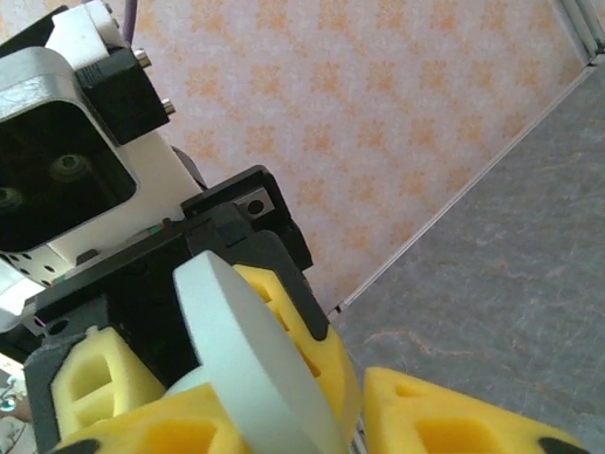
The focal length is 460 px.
The depth of the lid at pixel <253, 372> is 6.9 cm.
The point at <442, 84> sits 76.7 cm from the camera.
Relative to the camera, the point at <351, 165> sits at a depth of 77.9 cm.
